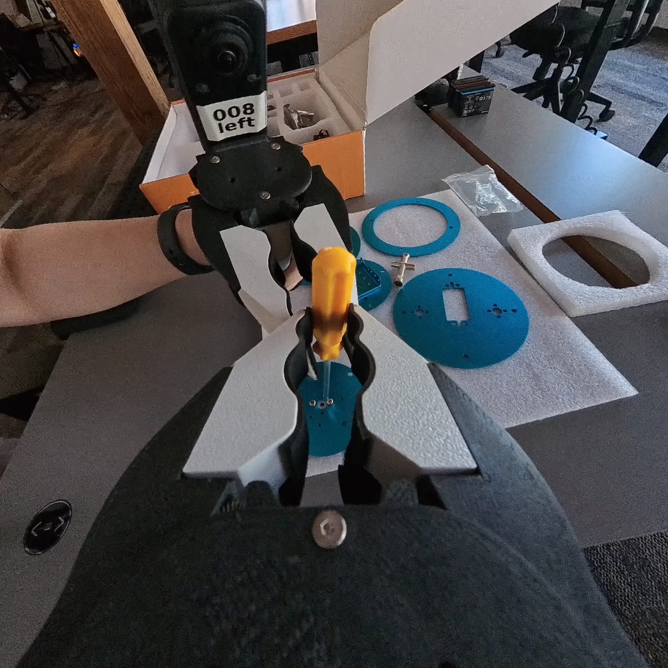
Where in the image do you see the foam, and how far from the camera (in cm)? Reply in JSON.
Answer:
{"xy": [542, 383], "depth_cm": 22.1}

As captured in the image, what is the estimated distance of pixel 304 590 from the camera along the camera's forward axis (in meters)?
0.043

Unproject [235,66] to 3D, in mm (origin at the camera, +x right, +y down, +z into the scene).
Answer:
(-47, -127, 133)

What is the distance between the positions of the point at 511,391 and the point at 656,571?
0.877m

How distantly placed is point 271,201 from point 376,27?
259 millimetres

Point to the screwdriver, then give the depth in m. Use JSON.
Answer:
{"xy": [331, 300], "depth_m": 0.120}

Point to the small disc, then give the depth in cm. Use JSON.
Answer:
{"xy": [328, 415], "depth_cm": 22.6}

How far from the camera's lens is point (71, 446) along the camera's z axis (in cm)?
25.2

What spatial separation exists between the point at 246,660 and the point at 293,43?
61.19 inches

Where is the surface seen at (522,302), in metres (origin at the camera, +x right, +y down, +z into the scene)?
(0.177, -0.030, 0.264)

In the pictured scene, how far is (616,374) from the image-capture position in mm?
216

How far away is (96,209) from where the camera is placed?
7.201 ft

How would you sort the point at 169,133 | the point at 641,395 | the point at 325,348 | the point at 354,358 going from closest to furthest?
the point at 354,358, the point at 325,348, the point at 641,395, the point at 169,133

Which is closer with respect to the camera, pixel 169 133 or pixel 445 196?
pixel 445 196

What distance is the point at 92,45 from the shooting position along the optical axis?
175.2cm

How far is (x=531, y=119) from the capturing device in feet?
1.561

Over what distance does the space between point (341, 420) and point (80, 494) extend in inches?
8.61

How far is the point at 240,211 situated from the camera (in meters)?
0.172

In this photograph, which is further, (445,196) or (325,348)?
(445,196)

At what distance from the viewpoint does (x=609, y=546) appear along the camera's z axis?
2.205ft
